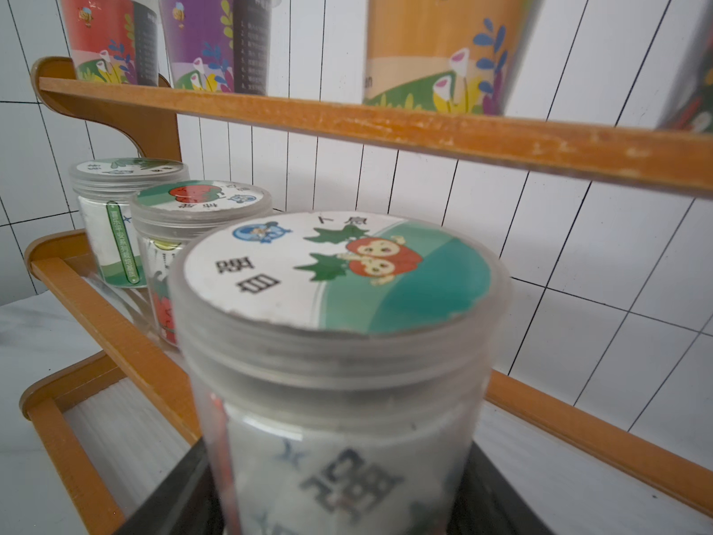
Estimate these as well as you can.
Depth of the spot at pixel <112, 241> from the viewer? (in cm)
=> 22.3 centimetres, roughly.
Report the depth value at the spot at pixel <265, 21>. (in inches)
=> 6.4 inches.
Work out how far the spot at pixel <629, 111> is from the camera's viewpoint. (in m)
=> It's roughly 0.301 metres from the lens.
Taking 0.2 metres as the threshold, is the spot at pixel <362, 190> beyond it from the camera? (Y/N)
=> Y
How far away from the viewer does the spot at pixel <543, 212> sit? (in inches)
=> About 14.1 inches.
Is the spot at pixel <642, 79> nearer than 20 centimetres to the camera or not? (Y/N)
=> N
